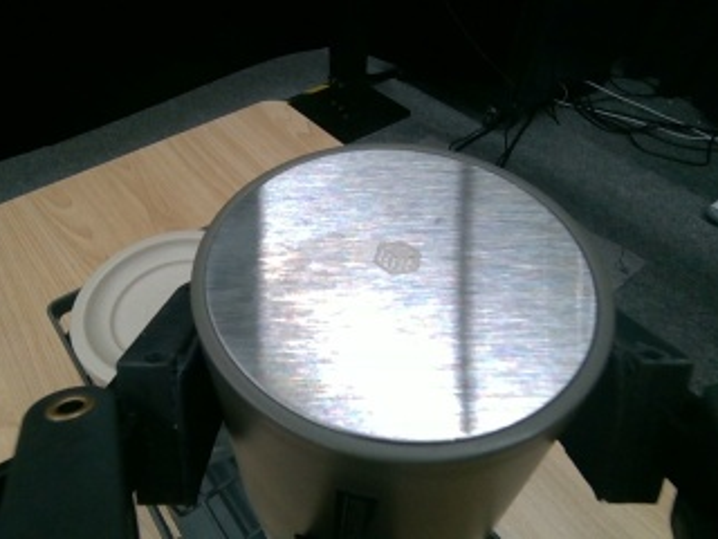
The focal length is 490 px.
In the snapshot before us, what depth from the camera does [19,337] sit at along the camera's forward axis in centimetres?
32.1

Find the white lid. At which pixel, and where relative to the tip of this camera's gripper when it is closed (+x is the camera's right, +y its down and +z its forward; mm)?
(133, 299), offset (-93, 4, 79)

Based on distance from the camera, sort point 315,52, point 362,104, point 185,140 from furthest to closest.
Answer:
point 315,52, point 362,104, point 185,140

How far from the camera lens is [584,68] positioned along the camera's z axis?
166.9cm

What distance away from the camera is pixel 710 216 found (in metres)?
1.36

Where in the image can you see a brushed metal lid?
(400,290)

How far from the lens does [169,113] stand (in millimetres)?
1406

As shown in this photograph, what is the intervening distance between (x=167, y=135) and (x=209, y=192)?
3.402 feet

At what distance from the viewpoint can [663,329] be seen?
1117 millimetres

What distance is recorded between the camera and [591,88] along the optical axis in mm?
1750

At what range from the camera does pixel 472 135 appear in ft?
5.10

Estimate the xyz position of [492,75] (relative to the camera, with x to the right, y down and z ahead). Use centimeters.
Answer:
(38.8, -57.0, 145.3)

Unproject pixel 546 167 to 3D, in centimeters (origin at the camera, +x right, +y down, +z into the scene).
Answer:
(55.7, -30.5, 149.2)

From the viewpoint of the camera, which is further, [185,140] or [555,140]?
[555,140]

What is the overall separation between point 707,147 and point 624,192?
40.6cm

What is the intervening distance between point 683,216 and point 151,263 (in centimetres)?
152.4

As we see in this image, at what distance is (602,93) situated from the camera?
5.783 ft

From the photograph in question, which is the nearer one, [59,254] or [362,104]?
[59,254]

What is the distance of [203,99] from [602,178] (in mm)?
1213
